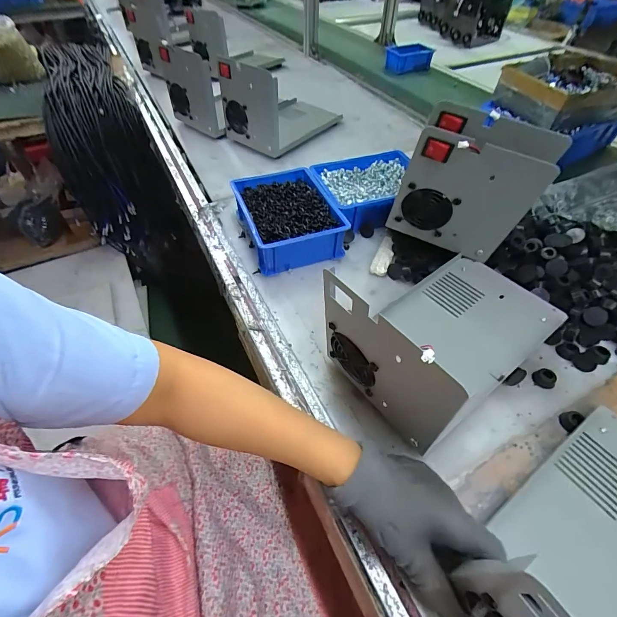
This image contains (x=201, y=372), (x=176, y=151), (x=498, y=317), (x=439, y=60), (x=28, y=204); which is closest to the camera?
(x=201, y=372)

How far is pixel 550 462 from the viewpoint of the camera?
34.8 cm

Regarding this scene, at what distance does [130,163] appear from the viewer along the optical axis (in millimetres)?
1030

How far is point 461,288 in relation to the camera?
0.483 metres

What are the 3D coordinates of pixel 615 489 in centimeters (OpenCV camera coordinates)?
(29.6, 17.5, 33.8)

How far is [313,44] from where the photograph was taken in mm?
1273

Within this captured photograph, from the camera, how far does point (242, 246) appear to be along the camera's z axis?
58.2cm

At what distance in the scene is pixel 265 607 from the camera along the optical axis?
1.326 feet

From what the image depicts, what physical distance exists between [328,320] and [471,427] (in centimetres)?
19.8

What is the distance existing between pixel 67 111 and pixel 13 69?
0.277 m

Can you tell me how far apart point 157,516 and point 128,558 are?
0.133 ft

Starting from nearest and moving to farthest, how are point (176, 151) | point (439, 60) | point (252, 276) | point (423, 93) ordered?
point (252, 276) → point (176, 151) → point (423, 93) → point (439, 60)

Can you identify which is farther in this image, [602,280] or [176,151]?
[176,151]

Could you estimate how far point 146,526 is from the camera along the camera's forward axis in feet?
1.171

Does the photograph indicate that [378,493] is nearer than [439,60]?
Yes

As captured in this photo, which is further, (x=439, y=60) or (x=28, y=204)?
(x=439, y=60)

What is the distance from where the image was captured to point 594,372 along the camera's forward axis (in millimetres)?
428

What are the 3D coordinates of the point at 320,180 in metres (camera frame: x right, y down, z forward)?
(0.021, -0.230, 0.609)

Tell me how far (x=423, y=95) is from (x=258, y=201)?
0.801 m

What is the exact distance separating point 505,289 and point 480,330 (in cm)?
8.4

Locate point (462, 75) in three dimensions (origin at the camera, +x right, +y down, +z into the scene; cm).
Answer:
(53.6, -81.2, 119.1)

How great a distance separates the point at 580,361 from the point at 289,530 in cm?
44.0

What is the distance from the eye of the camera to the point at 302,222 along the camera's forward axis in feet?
1.777
